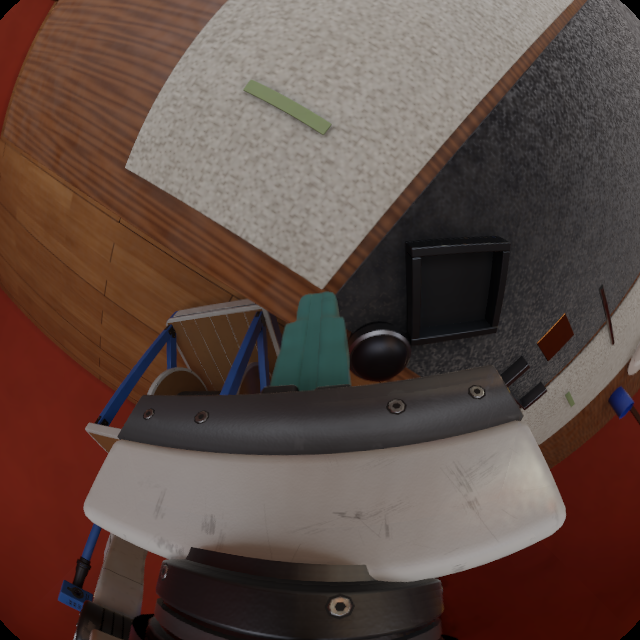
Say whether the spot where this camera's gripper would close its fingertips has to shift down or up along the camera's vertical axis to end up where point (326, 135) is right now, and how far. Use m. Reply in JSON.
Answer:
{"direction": "up", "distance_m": 0.212}

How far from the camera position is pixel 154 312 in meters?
1.308

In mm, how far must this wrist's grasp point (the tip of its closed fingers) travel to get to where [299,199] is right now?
211

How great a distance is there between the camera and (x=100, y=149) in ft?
0.826

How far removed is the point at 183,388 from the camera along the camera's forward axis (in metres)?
1.118

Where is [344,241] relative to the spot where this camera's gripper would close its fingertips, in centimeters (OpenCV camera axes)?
(3.2, -9.5, 18.0)

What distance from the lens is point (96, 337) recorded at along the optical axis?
144.0cm

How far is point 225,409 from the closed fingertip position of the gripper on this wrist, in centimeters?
9.6

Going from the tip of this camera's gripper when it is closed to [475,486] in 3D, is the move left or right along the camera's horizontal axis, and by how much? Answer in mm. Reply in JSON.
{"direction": "right", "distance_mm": 28}

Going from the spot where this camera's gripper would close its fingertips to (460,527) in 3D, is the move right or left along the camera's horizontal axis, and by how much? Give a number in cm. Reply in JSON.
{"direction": "right", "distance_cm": 2.3}

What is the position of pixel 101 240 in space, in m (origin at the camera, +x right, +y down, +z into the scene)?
(-1.218, -0.443, 1.073)

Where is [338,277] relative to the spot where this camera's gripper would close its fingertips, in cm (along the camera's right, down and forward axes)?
(2.6, -5.3, 21.3)

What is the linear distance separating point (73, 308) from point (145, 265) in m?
0.899

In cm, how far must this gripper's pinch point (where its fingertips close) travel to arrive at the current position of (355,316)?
24.2

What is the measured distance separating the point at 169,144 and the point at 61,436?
222.5cm

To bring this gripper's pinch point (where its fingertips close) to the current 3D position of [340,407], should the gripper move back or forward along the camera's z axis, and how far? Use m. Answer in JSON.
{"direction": "back", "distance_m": 0.092}

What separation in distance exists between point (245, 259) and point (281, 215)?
83 millimetres

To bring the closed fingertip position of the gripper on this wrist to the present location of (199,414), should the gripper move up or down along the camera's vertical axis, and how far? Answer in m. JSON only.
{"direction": "down", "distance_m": 0.033}

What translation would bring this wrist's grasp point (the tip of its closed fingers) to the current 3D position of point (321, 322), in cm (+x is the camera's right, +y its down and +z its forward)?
(0.1, 0.8, -3.5)

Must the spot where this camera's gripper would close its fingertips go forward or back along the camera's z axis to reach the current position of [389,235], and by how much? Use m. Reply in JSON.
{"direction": "forward", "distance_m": 0.170}
